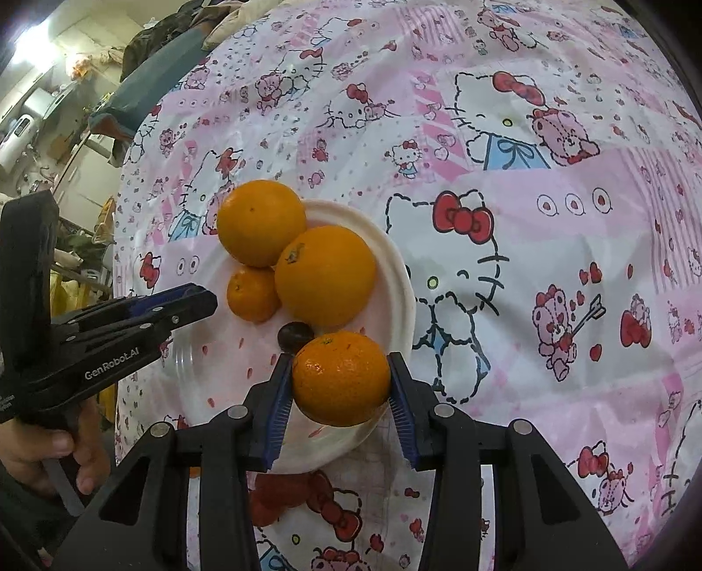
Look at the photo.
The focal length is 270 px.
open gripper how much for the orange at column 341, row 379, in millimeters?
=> Approximately 38 mm.
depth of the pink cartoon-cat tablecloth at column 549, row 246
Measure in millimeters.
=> Maybe 120 mm.
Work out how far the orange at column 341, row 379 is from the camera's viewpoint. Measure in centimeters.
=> Its depth is about 9.4 cm.
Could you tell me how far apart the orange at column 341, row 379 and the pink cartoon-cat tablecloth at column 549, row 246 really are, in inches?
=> It comes to 5.3 in.
